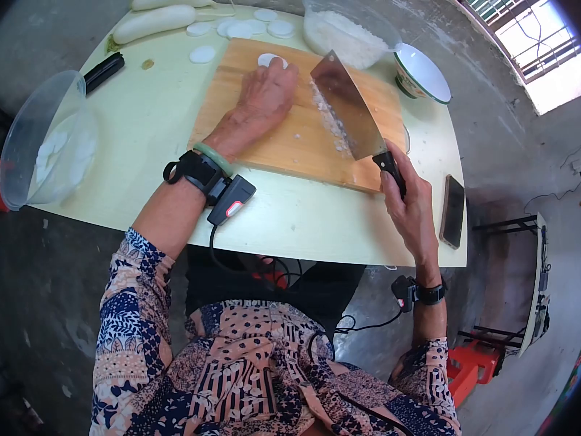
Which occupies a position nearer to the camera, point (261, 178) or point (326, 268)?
point (261, 178)

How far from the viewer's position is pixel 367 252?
35.1 centimetres

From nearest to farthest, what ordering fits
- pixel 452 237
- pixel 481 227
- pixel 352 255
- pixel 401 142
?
1. pixel 352 255
2. pixel 401 142
3. pixel 452 237
4. pixel 481 227

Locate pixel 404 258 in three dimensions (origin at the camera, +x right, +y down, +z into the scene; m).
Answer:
(0.214, 0.076, 0.375)

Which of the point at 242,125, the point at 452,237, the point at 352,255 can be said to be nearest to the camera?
the point at 242,125

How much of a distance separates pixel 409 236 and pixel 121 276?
1.183 feet

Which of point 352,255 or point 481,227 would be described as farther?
point 481,227

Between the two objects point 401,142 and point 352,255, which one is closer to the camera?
point 352,255

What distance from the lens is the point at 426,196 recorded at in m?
0.258

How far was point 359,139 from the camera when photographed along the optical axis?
0.358 meters

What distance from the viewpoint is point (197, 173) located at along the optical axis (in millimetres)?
238

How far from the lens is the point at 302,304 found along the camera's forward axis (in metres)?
0.482

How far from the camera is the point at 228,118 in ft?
0.823

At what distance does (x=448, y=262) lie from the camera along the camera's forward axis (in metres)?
0.404

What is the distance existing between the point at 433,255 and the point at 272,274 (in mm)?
366

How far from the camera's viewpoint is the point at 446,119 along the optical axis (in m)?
0.493

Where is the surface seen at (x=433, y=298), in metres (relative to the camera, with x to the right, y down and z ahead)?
(0.235, 0.132, 0.294)

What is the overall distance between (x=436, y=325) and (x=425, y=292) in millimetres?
80

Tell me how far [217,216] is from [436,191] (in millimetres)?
452

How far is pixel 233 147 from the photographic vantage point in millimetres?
254

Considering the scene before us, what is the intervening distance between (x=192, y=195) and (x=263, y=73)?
0.619 ft

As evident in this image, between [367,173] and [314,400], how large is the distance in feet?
1.094

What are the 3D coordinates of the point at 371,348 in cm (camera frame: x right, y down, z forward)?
(48.9, 77.6, 110.2)
